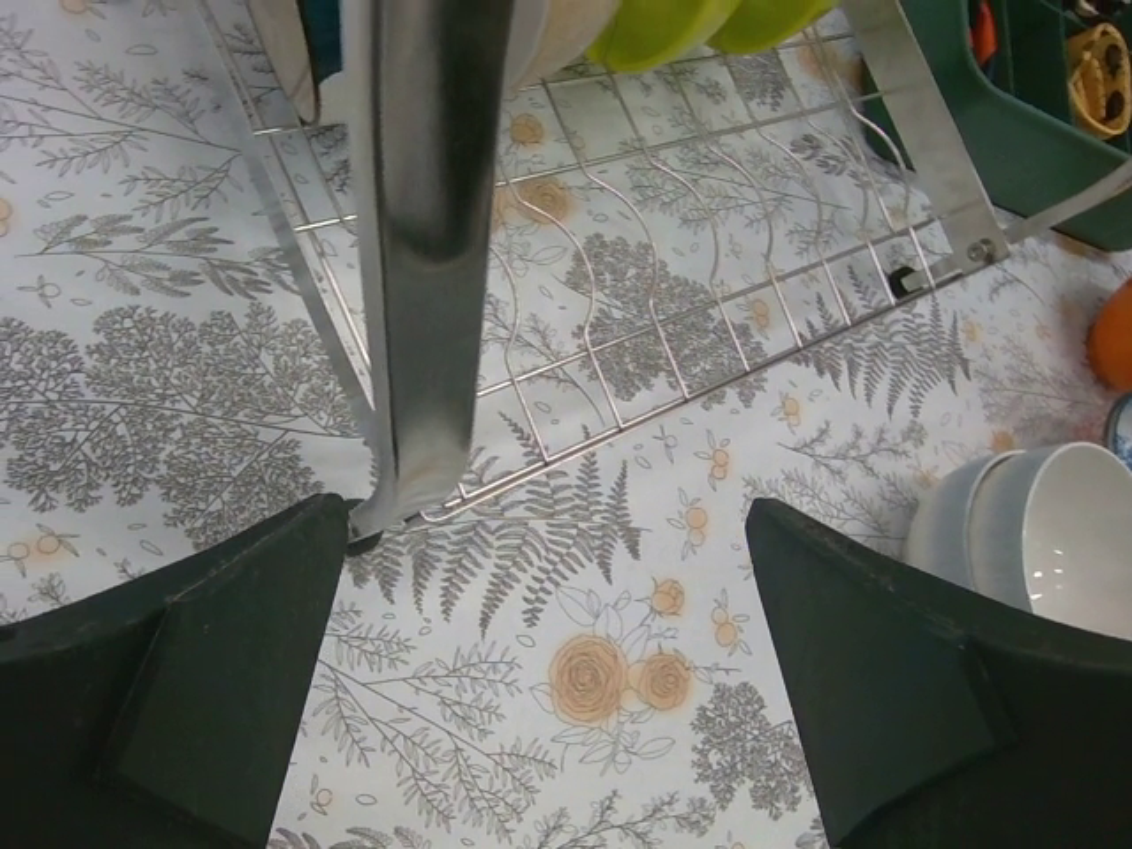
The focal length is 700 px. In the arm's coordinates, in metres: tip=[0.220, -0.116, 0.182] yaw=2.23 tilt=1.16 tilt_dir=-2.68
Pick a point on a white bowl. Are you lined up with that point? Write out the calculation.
White bowl: at (1051, 513)
Where the gripper would land if lowered straight down: (385, 556)
Error right in the picture ≈ 0.353 m
Error up in the picture ≈ 0.030 m
Picture right, in the arm's axes = (cos(yaw), sin(yaw)) = (cos(2.23), sin(2.23)) = (-0.612, 0.790)
Picture up, in the arm's axes = (-sin(yaw), cos(yaw)) = (-0.790, -0.612)
Move = error right · picture right + error up · picture up = 0.353 · (-0.612, 0.790) + 0.030 · (-0.790, -0.612) = (-0.240, 0.261) m
New position = tip + move = (0.220, -0.116) + (-0.240, 0.261) = (-0.020, 0.145) m
Length of the move = √((-0.240)² + 0.261²) = 0.355 m
Lined up (within 0.02 m)? 0.355 ≥ 0.02, so no
